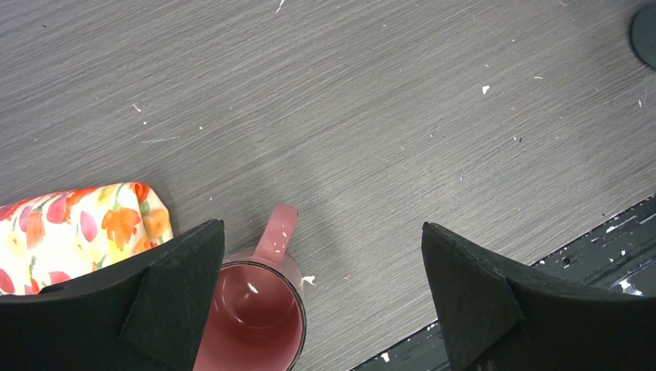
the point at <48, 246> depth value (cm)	27.6
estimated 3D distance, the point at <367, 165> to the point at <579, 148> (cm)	24.0
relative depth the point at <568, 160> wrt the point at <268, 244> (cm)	13.9
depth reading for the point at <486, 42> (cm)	36.9
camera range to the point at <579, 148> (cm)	36.8
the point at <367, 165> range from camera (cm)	34.8
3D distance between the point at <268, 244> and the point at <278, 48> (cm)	22.3
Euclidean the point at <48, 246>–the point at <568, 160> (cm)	51.3
